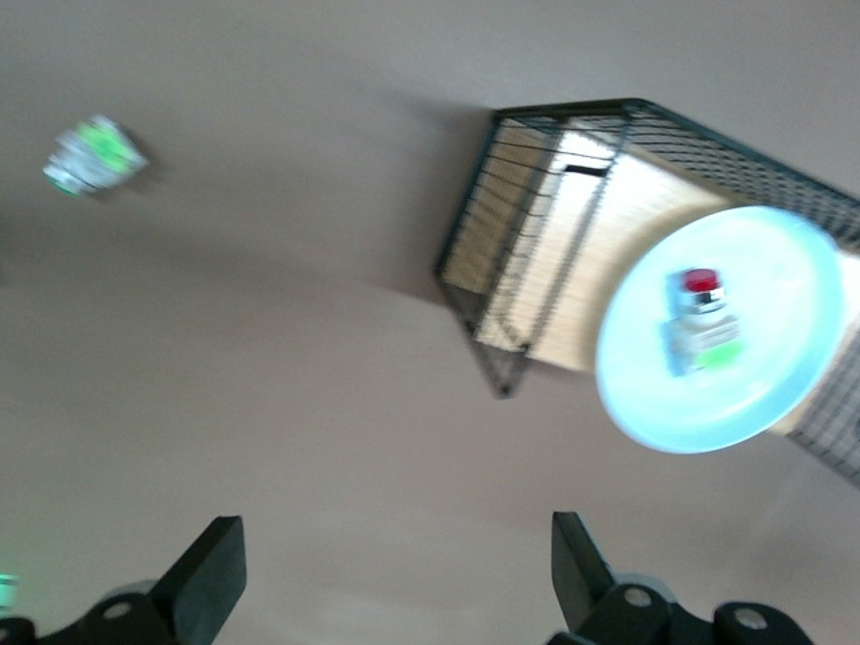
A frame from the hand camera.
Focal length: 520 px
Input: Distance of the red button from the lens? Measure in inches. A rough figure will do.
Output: ~13 in
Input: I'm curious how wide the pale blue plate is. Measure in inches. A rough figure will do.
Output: ~7 in
